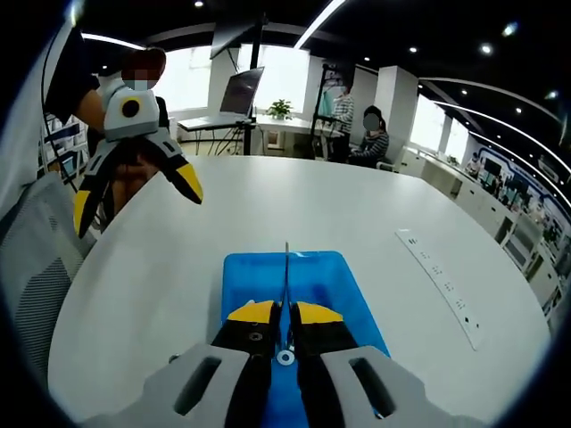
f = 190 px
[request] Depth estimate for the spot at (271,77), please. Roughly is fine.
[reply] approximately 3226 millimeters
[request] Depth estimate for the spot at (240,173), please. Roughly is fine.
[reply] approximately 491 millimeters
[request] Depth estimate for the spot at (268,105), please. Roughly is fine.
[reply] approximately 3588 millimeters
